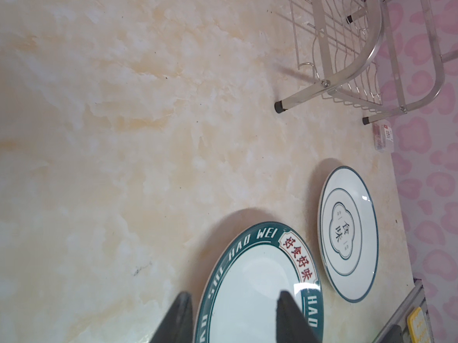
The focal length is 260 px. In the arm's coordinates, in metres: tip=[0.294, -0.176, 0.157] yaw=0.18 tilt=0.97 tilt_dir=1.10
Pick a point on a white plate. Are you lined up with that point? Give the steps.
White plate: at (348, 224)
Going straight down, the gripper lands at: (101, 266)
Offset right in the picture ≈ 0.399 m
Offset up in the picture ≈ 0.031 m
Picture right, in the arm's axes = (cos(yaw), sin(yaw)) = (cos(0.18), sin(0.18)) = (0.984, 0.179)
Picture up, in the arm's axes = (-sin(yaw), cos(yaw)) = (-0.179, 0.984)
Move = offset right × picture right + offset up × picture up = 0.399 × (0.984, 0.179) + 0.031 × (-0.179, 0.984) = (0.387, 0.102) m
Target = tip + move = (0.294, -0.176) + (0.387, 0.102) = (0.681, -0.074) m
Distance to move = √(0.387² + 0.102²) = 0.400 m
Lined up (within 0.02 m)? 0.400 ≥ 0.02, so no
